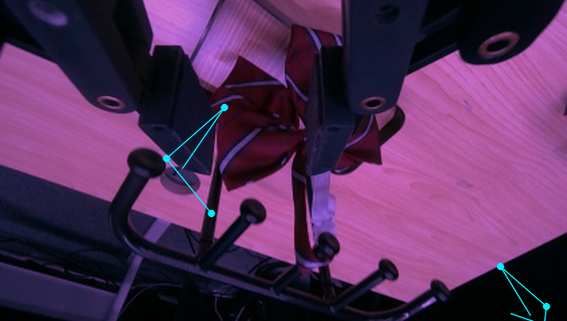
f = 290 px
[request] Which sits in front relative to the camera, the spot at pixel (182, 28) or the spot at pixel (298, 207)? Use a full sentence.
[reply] Comparing the spot at pixel (182, 28) and the spot at pixel (298, 207), the smaller distance from the camera belongs to the spot at pixel (298, 207).
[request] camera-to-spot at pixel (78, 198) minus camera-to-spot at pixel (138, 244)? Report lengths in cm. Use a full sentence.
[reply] Relative to the spot at pixel (138, 244), the spot at pixel (78, 198) is further back by 116 cm.
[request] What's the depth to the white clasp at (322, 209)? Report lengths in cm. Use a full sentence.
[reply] The z-distance from the camera to the white clasp at (322, 209) is 18 cm.
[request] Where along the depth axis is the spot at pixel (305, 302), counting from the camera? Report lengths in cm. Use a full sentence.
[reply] The distance between the lens and the spot at pixel (305, 302) is 17 cm.
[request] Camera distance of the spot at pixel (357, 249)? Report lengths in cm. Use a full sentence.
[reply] Measured from the camera, the spot at pixel (357, 249) is 47 cm away.
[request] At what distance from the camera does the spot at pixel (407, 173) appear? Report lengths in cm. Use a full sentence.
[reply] From the look of it, the spot at pixel (407, 173) is 37 cm from the camera.
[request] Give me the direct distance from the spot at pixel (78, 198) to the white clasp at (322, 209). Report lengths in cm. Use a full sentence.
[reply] The actual distance between the spot at pixel (78, 198) and the white clasp at (322, 209) is close to 146 cm.
